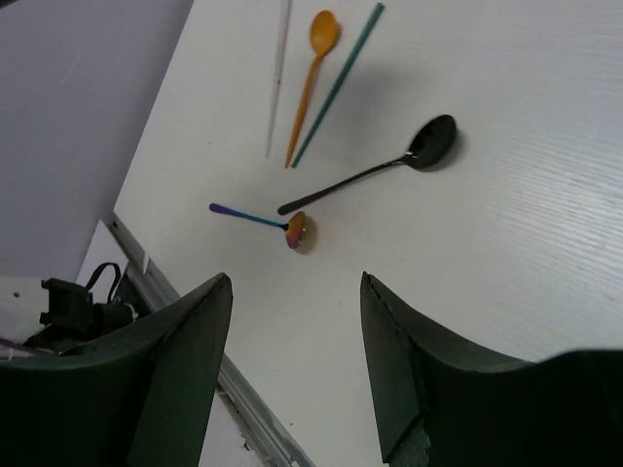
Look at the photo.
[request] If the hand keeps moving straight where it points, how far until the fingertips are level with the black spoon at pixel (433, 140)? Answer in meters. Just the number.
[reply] 0.169
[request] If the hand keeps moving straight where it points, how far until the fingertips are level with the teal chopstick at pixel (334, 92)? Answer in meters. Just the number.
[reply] 0.295
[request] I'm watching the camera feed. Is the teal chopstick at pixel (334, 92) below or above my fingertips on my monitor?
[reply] Above
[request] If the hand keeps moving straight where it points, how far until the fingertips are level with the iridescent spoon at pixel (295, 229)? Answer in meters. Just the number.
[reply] 0.168
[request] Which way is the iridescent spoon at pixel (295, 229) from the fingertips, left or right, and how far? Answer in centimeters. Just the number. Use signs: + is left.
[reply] 1.1
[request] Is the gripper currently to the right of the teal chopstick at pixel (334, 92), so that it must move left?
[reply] No
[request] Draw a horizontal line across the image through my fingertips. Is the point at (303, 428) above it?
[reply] No
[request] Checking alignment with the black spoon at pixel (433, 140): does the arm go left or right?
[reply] right
